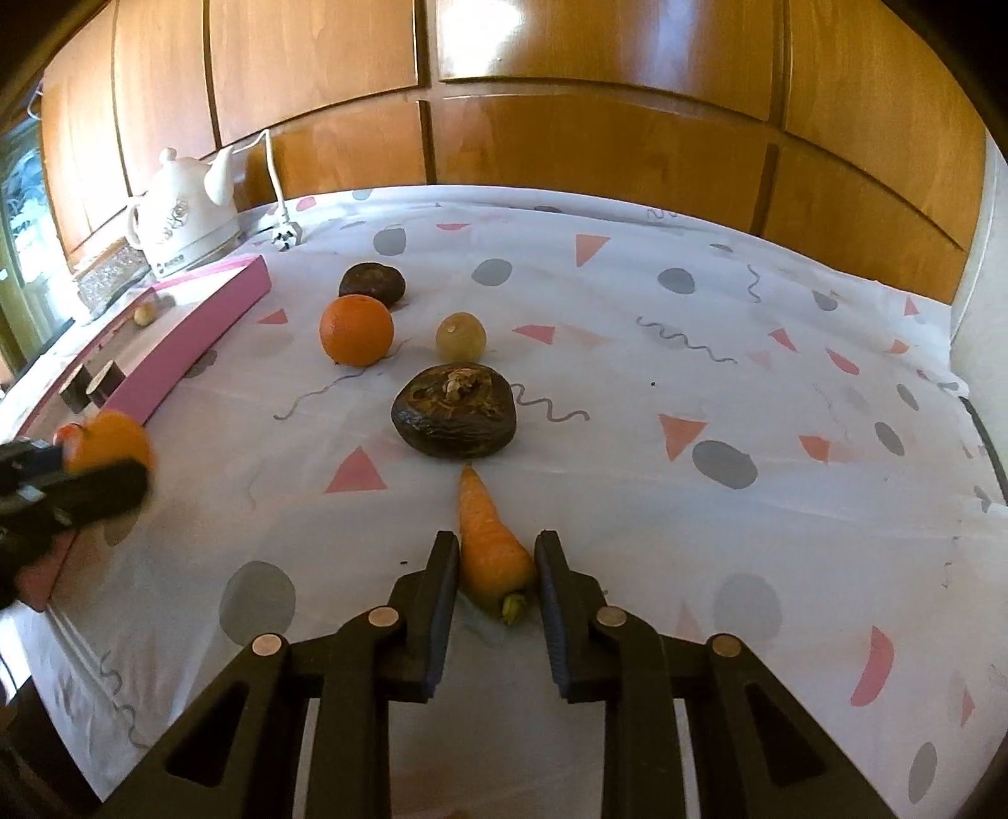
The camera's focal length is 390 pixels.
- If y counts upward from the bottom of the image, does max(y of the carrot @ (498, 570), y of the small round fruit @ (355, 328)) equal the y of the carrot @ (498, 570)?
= no
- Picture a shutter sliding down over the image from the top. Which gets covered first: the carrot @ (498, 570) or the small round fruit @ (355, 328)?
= the small round fruit
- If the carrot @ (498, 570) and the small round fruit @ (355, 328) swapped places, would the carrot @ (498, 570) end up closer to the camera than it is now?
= no
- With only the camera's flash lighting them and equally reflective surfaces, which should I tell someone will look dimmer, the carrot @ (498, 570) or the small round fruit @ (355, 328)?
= the small round fruit
